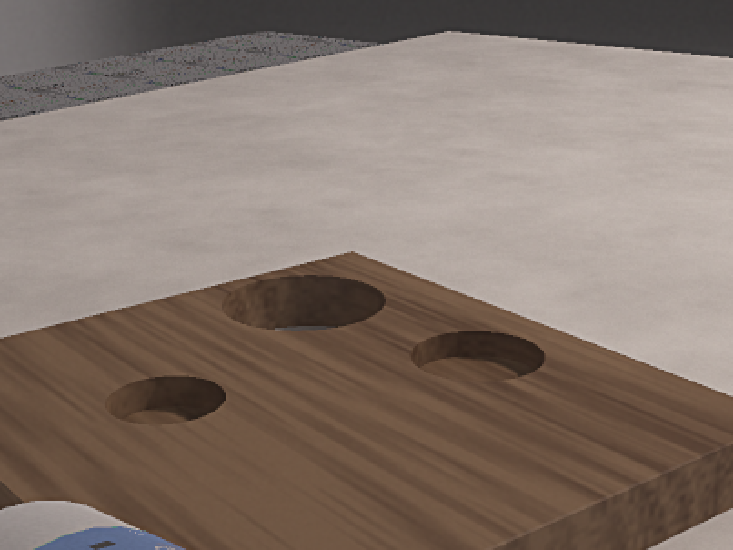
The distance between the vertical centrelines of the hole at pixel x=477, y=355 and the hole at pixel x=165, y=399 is 9.2 centimetres.
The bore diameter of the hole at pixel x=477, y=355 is 3.9 centimetres.
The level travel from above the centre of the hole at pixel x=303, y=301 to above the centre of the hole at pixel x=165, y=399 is 8.4 centimetres.
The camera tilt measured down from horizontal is 19 deg.
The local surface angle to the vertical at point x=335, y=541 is 90 deg.
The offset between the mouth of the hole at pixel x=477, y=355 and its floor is 0.8 centimetres.
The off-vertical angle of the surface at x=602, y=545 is 0 deg.
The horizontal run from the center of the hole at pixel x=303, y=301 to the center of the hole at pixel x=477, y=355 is 7.2 centimetres.
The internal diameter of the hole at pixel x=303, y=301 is 5.4 centimetres.
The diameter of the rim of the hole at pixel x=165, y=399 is 3.3 centimetres.
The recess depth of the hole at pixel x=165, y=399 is 0.9 centimetres.
